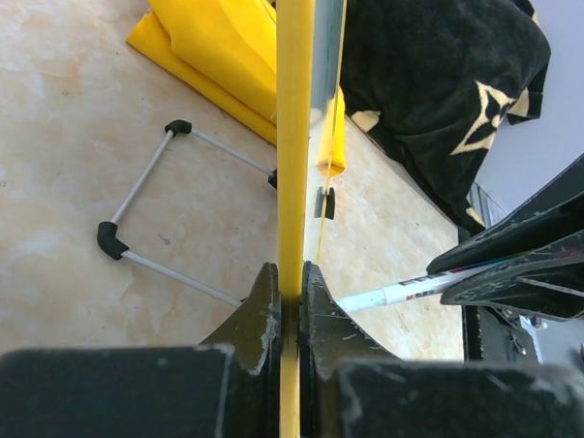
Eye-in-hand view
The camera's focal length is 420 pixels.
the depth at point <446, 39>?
About 58.1 cm.
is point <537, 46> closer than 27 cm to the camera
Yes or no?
No.
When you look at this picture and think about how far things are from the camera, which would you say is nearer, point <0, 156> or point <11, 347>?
Point <11, 347>.
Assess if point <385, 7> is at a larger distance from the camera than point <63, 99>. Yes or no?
Yes.
